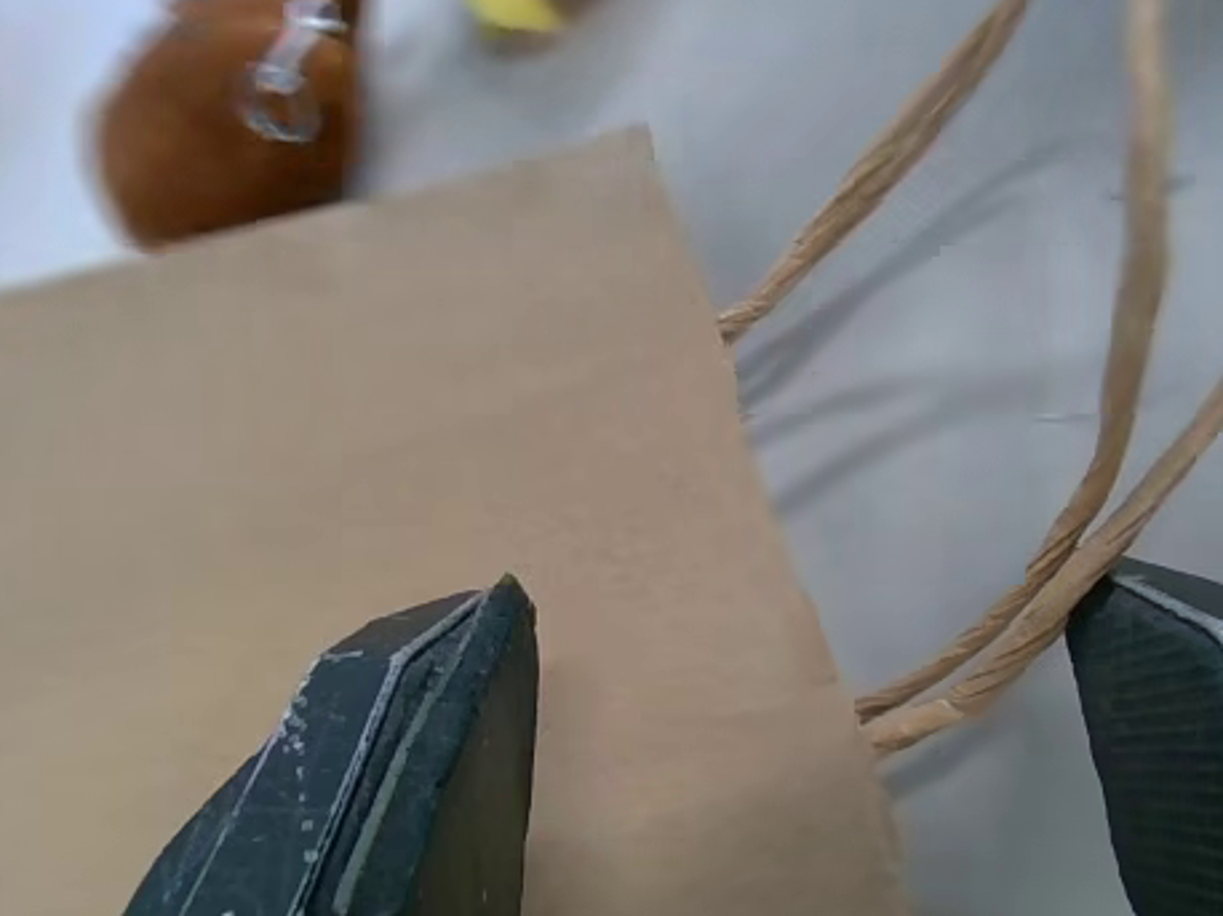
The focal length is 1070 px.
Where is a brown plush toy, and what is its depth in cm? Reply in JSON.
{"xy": [230, 126], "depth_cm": 24.0}
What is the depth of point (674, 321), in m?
0.16
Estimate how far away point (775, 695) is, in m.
0.12
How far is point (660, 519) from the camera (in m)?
0.14
